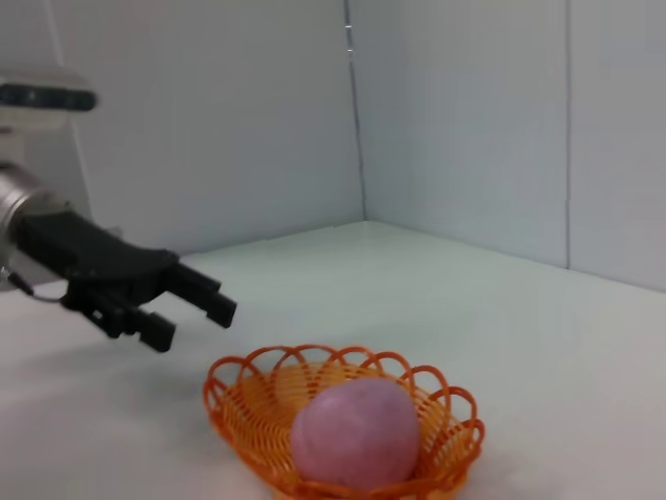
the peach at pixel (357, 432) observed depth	11.3 inches.
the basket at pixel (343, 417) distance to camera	11.5 inches.
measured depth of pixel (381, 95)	35.2 inches.
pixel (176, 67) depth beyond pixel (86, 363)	12.1 inches.
